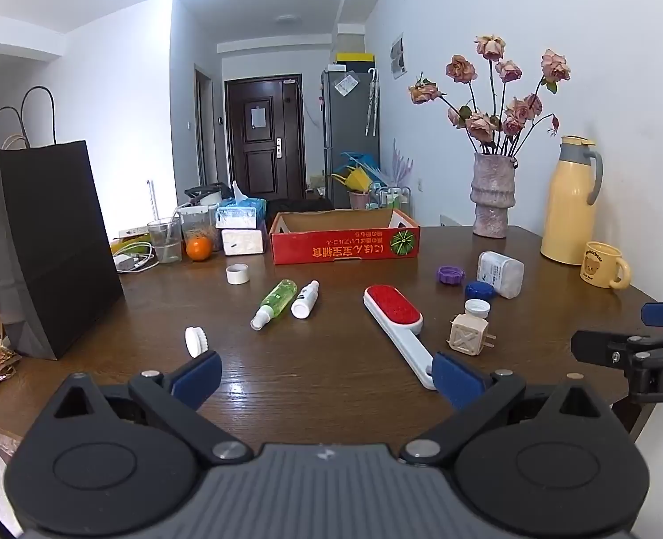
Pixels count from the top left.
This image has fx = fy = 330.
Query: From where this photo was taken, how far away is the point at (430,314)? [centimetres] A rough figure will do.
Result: About 49 cm.
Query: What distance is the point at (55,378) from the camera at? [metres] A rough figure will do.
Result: About 0.32 m.
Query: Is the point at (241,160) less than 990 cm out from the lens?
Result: Yes.
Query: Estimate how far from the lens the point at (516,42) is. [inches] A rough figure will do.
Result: About 35 in.
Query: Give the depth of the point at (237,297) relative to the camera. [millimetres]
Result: About 566 mm.
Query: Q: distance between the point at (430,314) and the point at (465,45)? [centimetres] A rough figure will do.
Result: About 148 cm.
